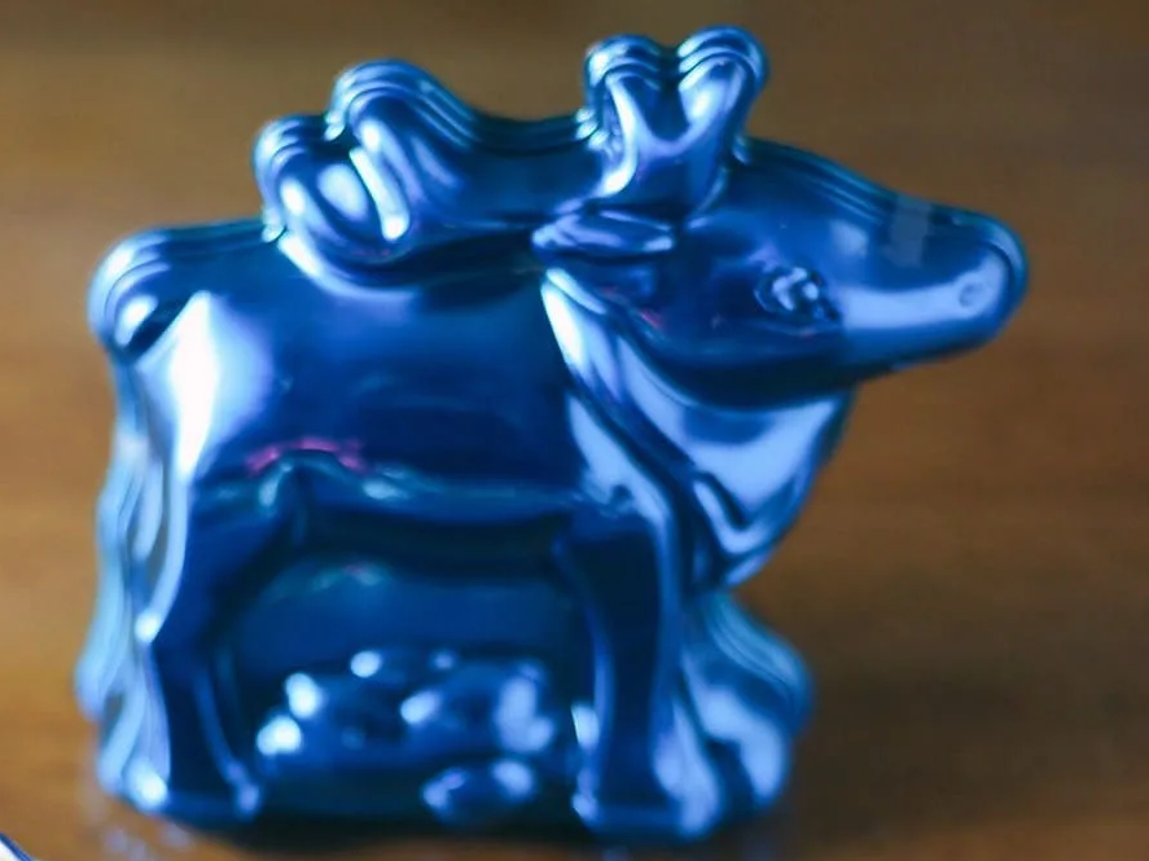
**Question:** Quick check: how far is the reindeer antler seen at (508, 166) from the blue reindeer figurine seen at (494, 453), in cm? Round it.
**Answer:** 4 centimeters

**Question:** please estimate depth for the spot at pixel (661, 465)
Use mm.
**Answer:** 491 millimeters

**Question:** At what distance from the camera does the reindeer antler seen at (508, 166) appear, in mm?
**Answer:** 476 millimeters

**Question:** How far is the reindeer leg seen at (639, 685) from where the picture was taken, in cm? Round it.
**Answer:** 51 centimeters

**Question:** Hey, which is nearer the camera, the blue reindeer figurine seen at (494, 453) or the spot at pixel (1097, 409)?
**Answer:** the blue reindeer figurine seen at (494, 453)

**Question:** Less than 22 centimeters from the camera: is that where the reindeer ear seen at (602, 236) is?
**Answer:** no

